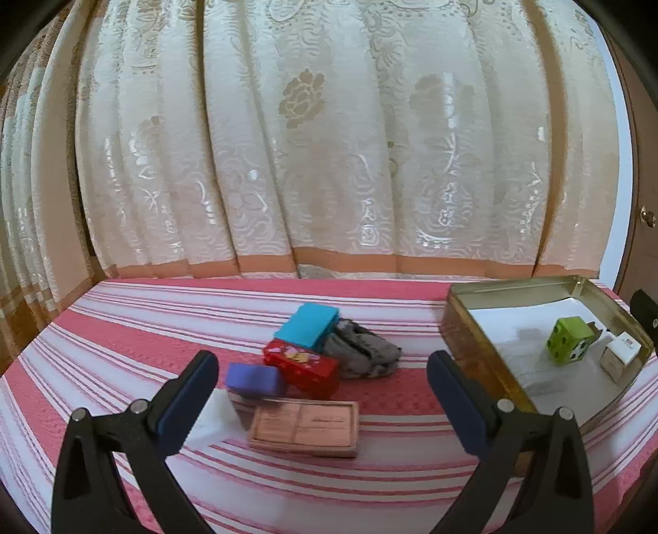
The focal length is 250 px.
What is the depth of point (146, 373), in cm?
20.7
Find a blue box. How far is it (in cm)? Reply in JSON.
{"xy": [311, 323], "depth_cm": 23.3}
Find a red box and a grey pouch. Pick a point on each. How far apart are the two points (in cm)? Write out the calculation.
Red box: pixel (309, 371), depth ≈ 18.1 cm
Grey pouch: pixel (362, 353), depth ≈ 19.7 cm
Difference in the image plane ≈ 4.3 cm
Depth difference = 19.7 - 18.1 = 1.6 cm
Straight-line distance = √(difference in the image plane² + depth difference²) = √(4.3² + 1.6²) = 4.6 cm
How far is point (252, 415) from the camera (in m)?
0.17
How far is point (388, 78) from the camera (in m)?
0.25
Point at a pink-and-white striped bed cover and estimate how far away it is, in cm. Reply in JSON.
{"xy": [128, 336], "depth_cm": 25.9}
